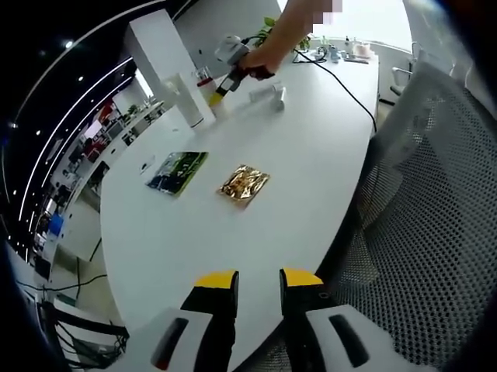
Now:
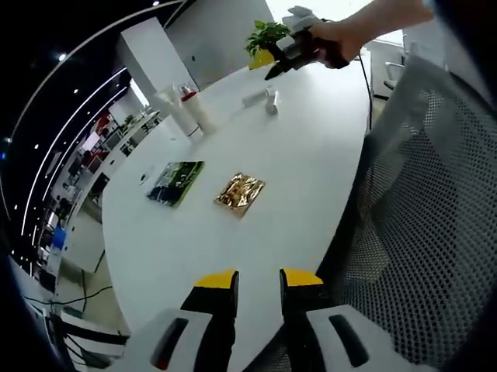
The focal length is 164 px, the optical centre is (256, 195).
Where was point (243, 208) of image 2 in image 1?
[246, 200]
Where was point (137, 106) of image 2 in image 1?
[141, 96]
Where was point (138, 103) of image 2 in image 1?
[142, 93]
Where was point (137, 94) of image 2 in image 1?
[141, 85]
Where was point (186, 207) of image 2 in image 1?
[188, 197]
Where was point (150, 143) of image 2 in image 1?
[152, 133]
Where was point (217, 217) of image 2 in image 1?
[219, 209]
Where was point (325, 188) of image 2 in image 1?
[329, 186]
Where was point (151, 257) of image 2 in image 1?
[148, 247]
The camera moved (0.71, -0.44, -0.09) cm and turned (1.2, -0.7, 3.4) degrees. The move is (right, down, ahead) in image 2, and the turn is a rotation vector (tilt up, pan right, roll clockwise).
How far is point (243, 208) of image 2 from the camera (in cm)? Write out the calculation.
In image 1: (246, 200)
Lens distortion: small
With the camera's turn undone = (246, 200) rotated by (-1.2, 0.7, -3.4) degrees = (248, 204)
Parallax in x = 248 − 243 = 5 px, too small to triangulate
Estimated depth ≈ 22.5 cm
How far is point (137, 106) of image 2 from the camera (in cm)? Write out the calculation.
In image 1: (141, 96)
Lens distortion: too large to triangulate
Estimated depth ≈ 359.4 cm
